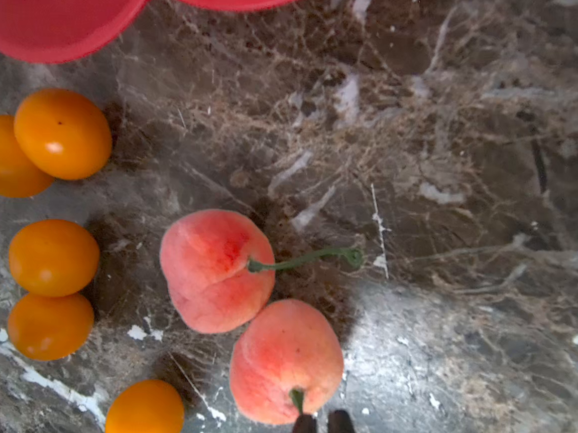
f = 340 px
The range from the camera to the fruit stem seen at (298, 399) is 10.7 centimetres.
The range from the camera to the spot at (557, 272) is 10.8 centimetres.
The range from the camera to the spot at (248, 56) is 13.6 centimetres.
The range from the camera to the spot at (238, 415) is 16.5 centimetres.
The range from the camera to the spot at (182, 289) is 11.6 centimetres.
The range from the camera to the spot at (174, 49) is 14.7 centimetres.
